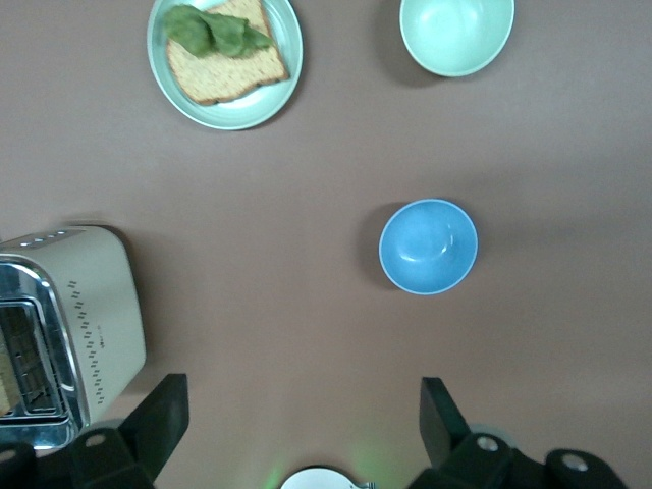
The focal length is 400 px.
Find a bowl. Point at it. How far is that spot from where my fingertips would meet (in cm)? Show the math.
Where the fingertips would meet: pixel (304, 398), depth ≈ 16.4 cm
Bowl: pixel (429, 239), depth ≈ 57.7 cm
Forward = object depth − fingertip depth = 57.7 − 16.4 = 41.3 cm
Right of the fingertips ≈ 15.7 cm
Down from the fingertips ≈ -7.5 cm
Total distance = √(forward² + right² + down²) = √(41.3² + 15.7² + (-7.5)²) = 44.8 cm
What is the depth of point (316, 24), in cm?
51.7
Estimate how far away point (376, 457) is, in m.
0.692
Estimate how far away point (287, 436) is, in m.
0.683
